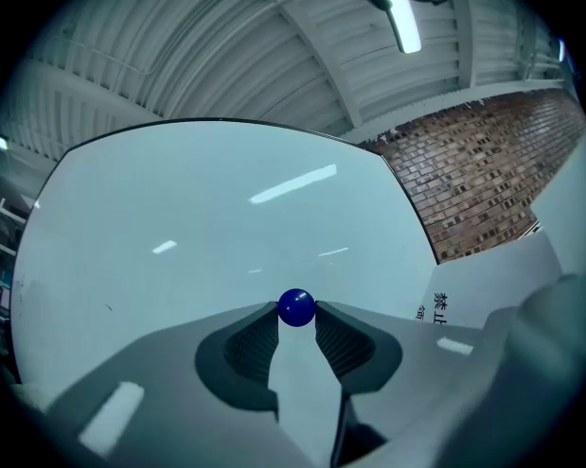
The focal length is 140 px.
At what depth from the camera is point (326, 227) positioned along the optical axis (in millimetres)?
237

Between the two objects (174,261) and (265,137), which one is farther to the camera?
(265,137)

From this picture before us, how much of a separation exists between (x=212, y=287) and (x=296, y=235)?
0.135m

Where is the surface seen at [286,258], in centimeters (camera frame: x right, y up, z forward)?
(-0.9, -3.4, 19.7)

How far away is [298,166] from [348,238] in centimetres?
18.0

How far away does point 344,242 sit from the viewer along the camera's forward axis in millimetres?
234

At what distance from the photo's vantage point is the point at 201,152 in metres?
0.242

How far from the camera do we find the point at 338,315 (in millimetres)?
75

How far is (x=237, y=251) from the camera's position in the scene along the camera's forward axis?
0.596ft

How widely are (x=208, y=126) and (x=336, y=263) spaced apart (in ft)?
1.438

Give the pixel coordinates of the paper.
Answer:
(494, 280)

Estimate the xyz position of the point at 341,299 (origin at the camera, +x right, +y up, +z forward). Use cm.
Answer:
(7.0, -9.6, 19.2)

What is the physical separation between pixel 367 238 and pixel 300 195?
15.1 cm

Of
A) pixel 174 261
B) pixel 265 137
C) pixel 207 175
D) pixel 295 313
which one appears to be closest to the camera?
pixel 295 313

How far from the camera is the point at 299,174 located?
0.276 metres

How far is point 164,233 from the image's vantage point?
162 mm

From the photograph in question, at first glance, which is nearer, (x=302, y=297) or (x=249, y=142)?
(x=302, y=297)

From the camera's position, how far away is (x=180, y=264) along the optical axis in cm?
15.2
